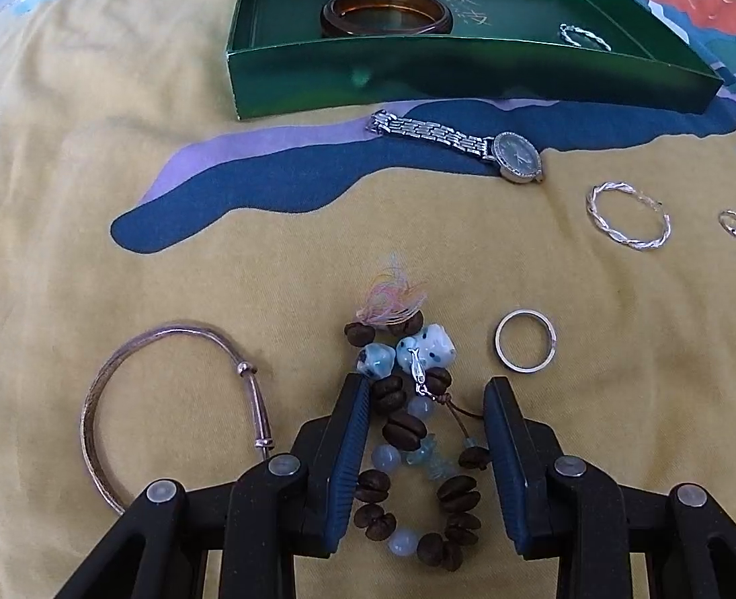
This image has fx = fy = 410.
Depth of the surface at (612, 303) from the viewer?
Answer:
0.128 m
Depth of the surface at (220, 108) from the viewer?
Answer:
0.169 m
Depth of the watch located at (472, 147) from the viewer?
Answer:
0.155 m
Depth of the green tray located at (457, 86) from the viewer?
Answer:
0.170 m
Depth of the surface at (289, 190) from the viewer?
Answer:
0.145 m
